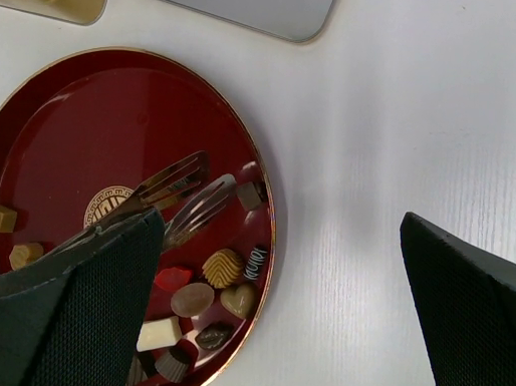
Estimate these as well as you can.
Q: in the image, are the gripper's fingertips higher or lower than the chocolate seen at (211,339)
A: The gripper's fingertips are higher in the image.
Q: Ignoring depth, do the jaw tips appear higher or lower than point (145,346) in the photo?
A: In the photo, the jaw tips appear higher than point (145,346).
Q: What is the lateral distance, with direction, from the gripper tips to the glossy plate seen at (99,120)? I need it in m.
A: It's 0.168m left.
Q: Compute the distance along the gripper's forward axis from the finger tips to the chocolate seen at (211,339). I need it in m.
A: 0.015m from the fingertips.
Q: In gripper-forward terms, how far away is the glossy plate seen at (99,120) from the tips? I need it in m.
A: Around 0.180m forward.
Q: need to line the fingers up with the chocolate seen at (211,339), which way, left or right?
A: Left!
